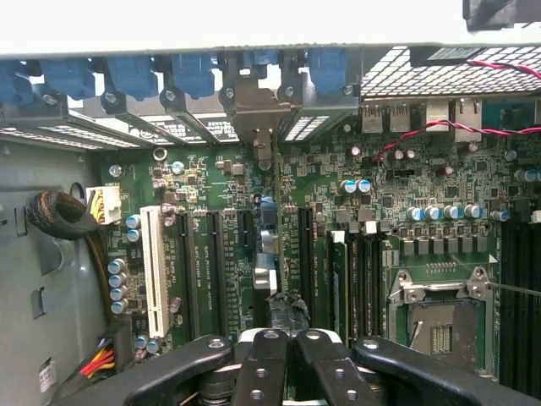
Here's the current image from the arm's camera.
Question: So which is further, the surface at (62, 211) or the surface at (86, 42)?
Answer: the surface at (62, 211)

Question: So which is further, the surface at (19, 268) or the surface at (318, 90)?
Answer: the surface at (19, 268)

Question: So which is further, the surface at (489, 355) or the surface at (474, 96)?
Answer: the surface at (489, 355)

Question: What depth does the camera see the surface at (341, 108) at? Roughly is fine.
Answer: 12 centimetres

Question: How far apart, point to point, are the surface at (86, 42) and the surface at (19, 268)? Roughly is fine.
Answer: 13 centimetres

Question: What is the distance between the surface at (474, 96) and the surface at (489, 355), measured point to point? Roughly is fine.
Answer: 18 centimetres

